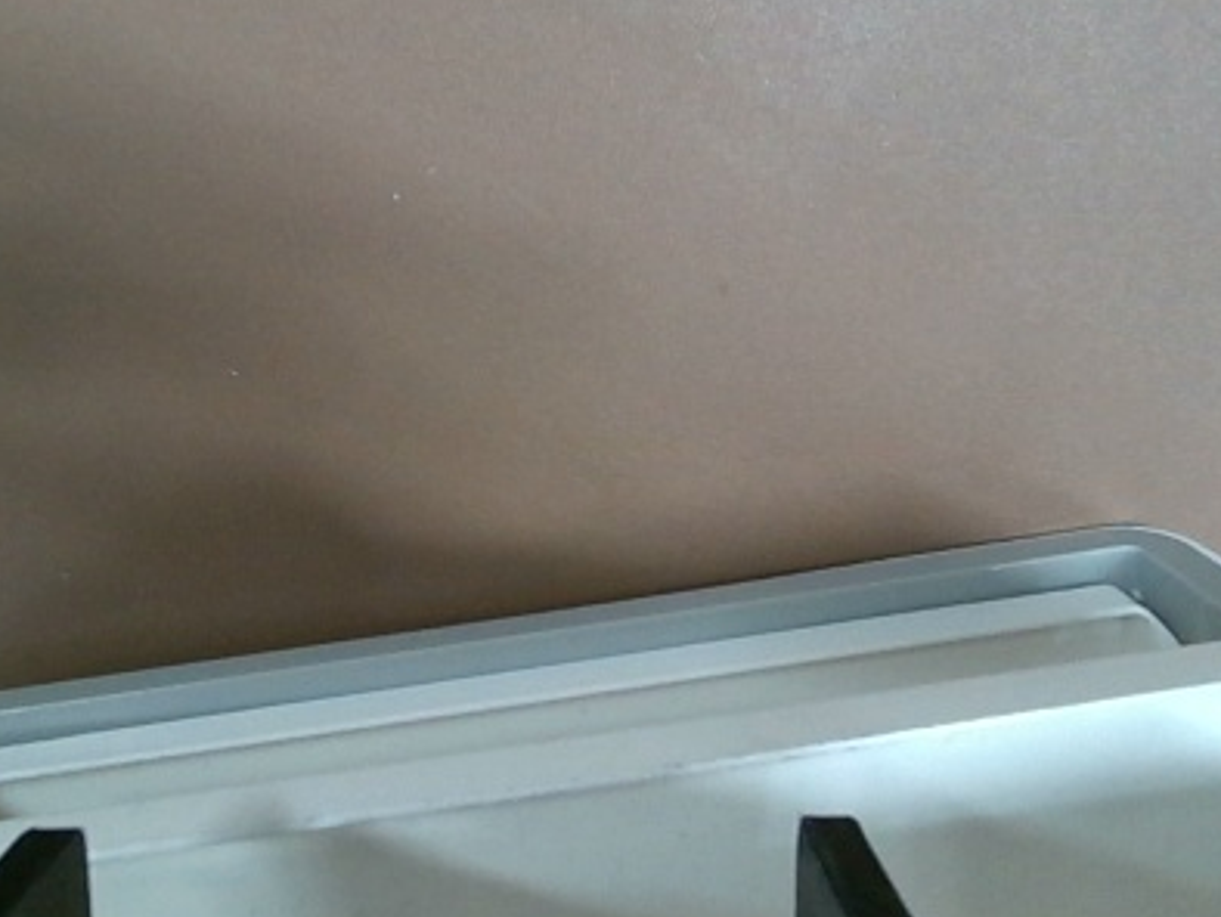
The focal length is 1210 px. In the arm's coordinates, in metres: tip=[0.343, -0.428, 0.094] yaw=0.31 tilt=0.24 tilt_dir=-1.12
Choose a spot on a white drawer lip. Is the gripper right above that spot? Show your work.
White drawer lip: pixel (550, 862)
Going straight down, the gripper lands at: (452, 838)
Gap right in the image: about 0.013 m
Gap up in the image: about -0.004 m
Image right, in the arm's axes = (cos(yaw), sin(yaw)) = (cos(0.31), sin(0.31)) = (0.952, 0.305)
Image up, in the arm's axes = (-sin(yaw), cos(yaw)) = (-0.305, 0.952)
Move = gap right * image right + gap up * image up = 0.013 * (0.952, 0.305) + (-0.004) * (-0.305, 0.952) = (0.014, 0.000) m
New position = tip + move = (0.343, -0.428) + (0.014, 0.000) = (0.357, -0.428) m
Length of the move = sqrt(0.014^2 + 0.000^2) = 0.014 m
Lined up (within 0.02 m)? 0.014 < 0.02, so yes
